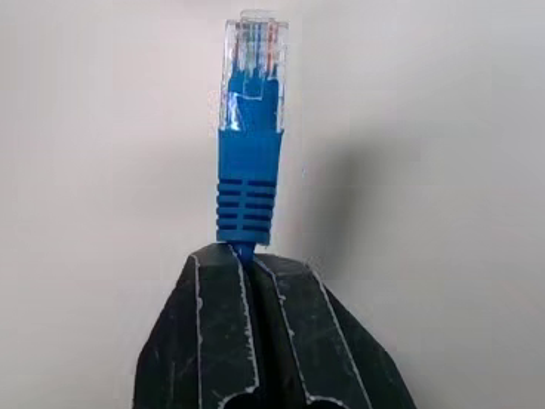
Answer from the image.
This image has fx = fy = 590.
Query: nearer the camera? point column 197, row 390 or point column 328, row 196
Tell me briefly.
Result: Point column 197, row 390 sits closer.
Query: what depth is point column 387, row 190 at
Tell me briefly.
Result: Depth: 12.0 centimetres.
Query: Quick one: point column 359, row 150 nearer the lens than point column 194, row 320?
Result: No
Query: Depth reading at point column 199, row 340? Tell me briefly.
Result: 7.0 centimetres, roughly.
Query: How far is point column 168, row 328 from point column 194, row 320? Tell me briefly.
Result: The distance is about 0.4 centimetres.
